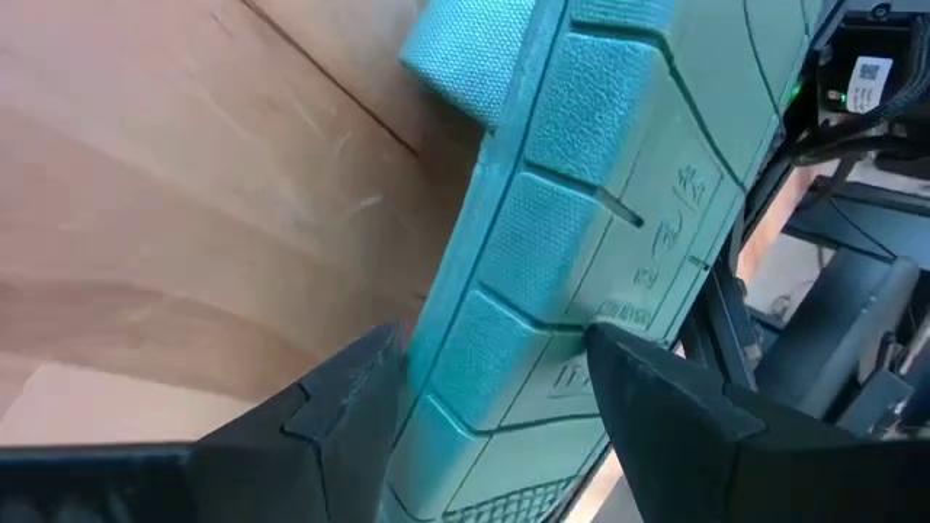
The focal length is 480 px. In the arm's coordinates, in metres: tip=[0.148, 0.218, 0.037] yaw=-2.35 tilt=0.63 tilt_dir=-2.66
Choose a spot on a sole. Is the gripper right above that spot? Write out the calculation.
Sole: at (581, 292)
Spot straight below the gripper: (510, 342)
Error right in the picture ≈ 0.008 m
Error up in the picture ≈ 0.018 m
Picture right, in the arm's axes = (cos(yaw), sin(yaw)) = (cos(-2.35), sin(-2.35)) = (-0.703, -0.711)
Picture up, in the arm's axes = (-sin(yaw), cos(yaw)) = (0.711, -0.703)
Move = error right × picture right + error up × picture up = 0.008 × (-0.703, -0.711) + 0.018 × (0.711, -0.703) = (0.007, -0.018) m
New position = tip + move = (0.148, 0.218) + (0.007, -0.018) = (0.155, 0.200) m
Length of the move = √(0.007² + (-0.018)²) = 0.019 m
Lined up (within 0.02 m)? 0.019 < 0.02, so yes
